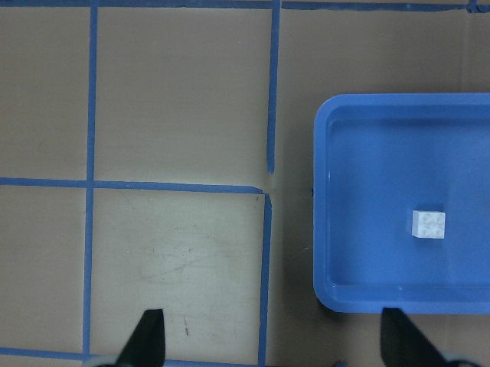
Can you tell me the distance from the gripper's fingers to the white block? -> 14 inches
